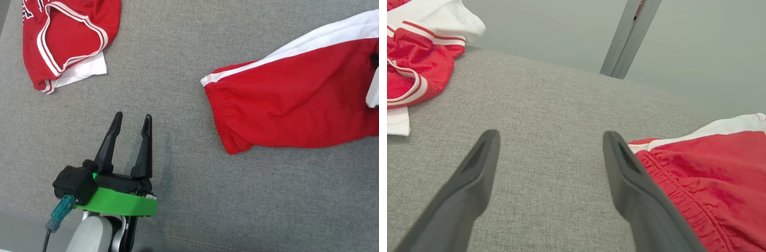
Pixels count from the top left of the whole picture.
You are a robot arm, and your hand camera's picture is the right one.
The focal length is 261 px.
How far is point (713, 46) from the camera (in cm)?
67.0
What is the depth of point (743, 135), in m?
0.274
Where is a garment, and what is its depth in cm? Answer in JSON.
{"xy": [735, 198], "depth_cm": 17.3}
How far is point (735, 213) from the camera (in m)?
0.168
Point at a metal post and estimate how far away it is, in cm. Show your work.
Position in the image: (645, 5)
Endpoints: (627, 0), (656, 13)
Size in the image = √((656 - 627)² + (13 - 0)²) = 32 px
Real size ≈ 7.7 cm
Depth = focal length × real size / size in the image = 261 × 7.7 / 32 = 62.8 cm
